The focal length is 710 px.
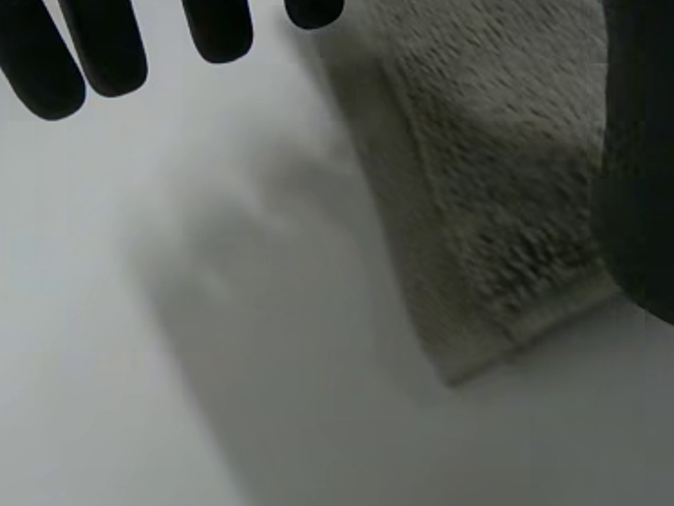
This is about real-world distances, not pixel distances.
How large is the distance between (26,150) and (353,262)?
0.712 feet

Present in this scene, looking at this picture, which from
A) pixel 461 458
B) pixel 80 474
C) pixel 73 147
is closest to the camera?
pixel 461 458

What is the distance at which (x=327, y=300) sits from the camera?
0.601 ft

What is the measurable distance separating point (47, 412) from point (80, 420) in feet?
0.053

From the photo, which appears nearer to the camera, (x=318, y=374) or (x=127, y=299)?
(x=318, y=374)

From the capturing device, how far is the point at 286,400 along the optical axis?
0.172 m

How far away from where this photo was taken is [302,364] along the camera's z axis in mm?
176

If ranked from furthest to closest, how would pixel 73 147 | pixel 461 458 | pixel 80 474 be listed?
pixel 73 147 → pixel 80 474 → pixel 461 458

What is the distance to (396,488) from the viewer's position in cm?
14.7

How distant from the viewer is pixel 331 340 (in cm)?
17.6

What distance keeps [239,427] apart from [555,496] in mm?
75

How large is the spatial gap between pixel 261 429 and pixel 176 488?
0.085 feet

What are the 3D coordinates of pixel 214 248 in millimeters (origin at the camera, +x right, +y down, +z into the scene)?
(-38, -1, 215)

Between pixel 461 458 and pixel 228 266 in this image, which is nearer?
pixel 461 458

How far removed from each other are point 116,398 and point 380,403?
0.083 meters

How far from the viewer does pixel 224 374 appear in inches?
7.30

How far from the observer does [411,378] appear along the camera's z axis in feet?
0.524

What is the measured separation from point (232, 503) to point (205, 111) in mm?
153

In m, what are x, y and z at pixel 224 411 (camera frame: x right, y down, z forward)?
(-0.028, 0.040, 0.179)

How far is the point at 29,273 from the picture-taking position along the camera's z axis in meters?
0.261

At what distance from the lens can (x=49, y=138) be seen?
32.5 centimetres

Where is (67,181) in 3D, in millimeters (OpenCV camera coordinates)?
(-112, -30, 288)
